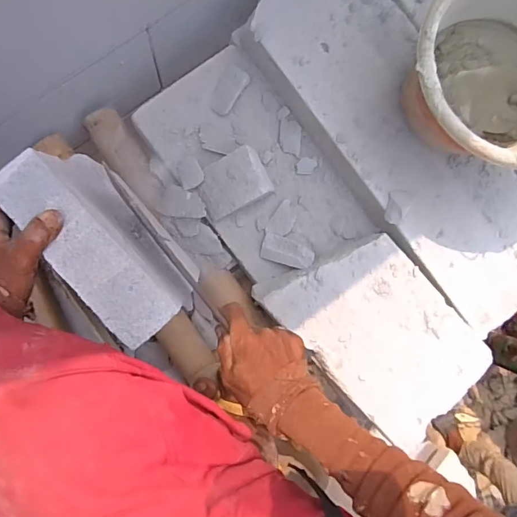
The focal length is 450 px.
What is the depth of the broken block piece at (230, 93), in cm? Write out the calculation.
Endpoints: (242, 68), (213, 111)
Physical size ≈ 7.8 cm
Apparent size = √((242 − 213)² + (111 − 68)²) = 52 px
Depth = focal length × physical size / apparent size = 450 × 7.8 / 52 = 67.5 cm
